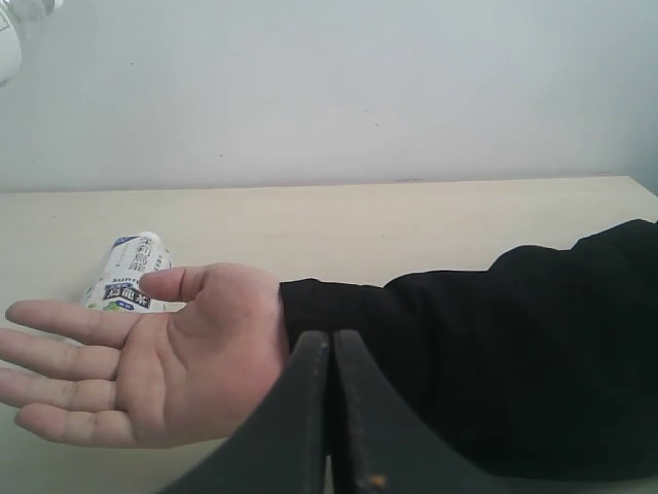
- nearest pick (the spot at (402,330), the spot at (552,187)): The spot at (402,330).
- nearest pick (the spot at (653,116), the spot at (468,218)): The spot at (468,218).
- nearest pick (the spot at (496,466), the spot at (403,467)): The spot at (403,467).
- the spot at (248,465) depth from viewpoint: 2.6 in.
- est. distance the spot at (402,330) to the spot at (653,116): 26.4 in.
